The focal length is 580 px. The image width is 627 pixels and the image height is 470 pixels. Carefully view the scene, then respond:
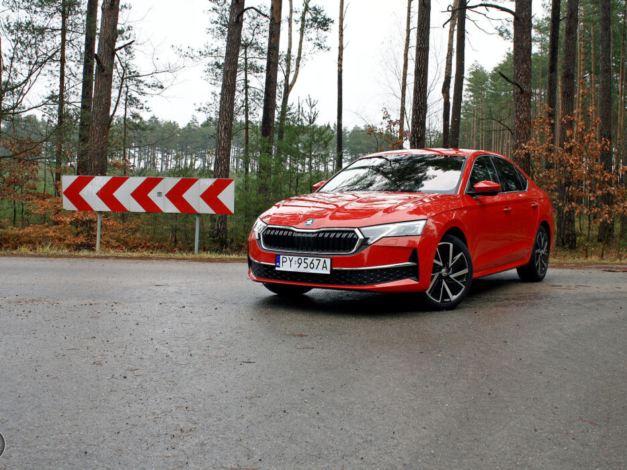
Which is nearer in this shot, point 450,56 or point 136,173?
point 136,173

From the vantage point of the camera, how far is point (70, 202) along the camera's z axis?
1199 cm

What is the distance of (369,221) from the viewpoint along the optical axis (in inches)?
216

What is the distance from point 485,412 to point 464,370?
2.54 ft

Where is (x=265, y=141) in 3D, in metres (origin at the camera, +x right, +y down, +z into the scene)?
(-1.34, -2.60, 16.10)

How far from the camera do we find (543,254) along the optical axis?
843cm

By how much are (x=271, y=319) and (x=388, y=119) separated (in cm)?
1813

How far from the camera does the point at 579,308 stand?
622 centimetres

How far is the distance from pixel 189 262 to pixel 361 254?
19.1 feet

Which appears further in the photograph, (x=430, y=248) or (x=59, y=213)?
(x=59, y=213)

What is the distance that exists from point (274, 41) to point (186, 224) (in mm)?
8548

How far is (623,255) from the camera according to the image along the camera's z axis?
1520cm

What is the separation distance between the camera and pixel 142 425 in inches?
112

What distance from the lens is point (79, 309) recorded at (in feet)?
18.7

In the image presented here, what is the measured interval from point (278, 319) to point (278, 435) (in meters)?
2.65

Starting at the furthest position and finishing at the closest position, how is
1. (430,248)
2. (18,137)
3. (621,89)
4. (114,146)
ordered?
1. (621,89)
2. (114,146)
3. (18,137)
4. (430,248)

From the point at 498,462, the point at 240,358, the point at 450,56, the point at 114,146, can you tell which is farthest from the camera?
the point at 450,56

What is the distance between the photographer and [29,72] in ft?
45.8

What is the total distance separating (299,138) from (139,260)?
262 inches

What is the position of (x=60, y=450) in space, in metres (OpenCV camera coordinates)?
(-1.11, 0.95, 2.55)

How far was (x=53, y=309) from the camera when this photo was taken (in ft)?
18.8

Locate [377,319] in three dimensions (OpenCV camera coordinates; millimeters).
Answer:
(601, 794, 5452)

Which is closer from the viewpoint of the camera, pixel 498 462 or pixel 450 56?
pixel 498 462
